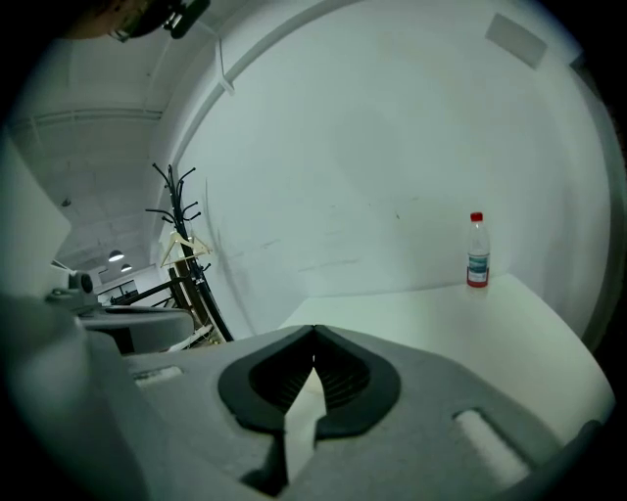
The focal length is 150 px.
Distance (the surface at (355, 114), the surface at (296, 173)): 12.1 inches
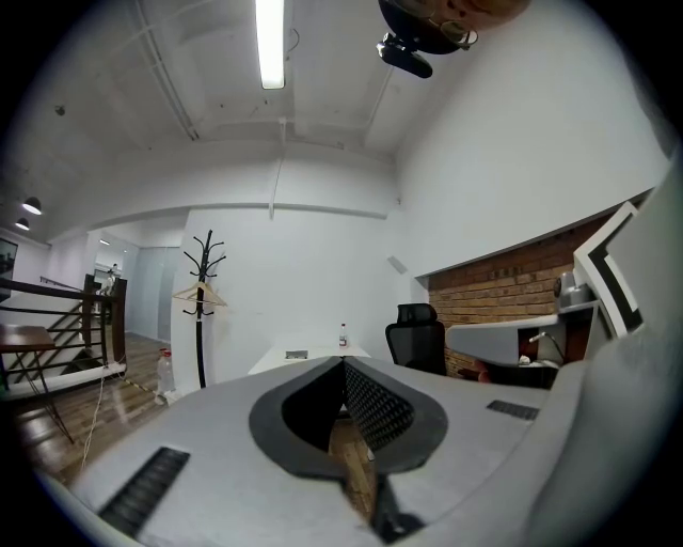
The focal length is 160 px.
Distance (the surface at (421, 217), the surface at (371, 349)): 54.2 inches
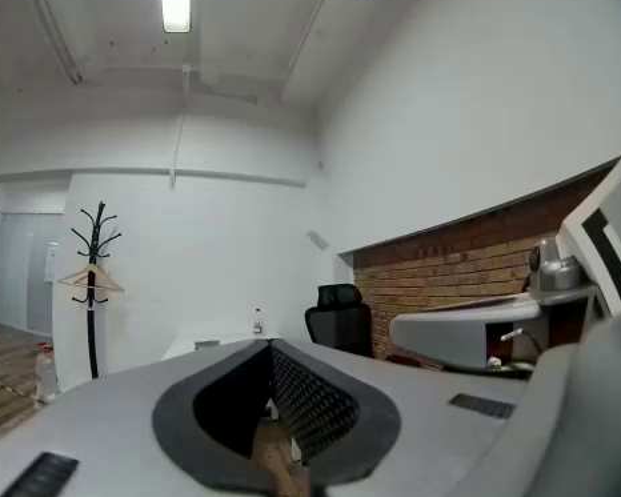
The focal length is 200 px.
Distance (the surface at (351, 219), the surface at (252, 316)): 44.6 inches
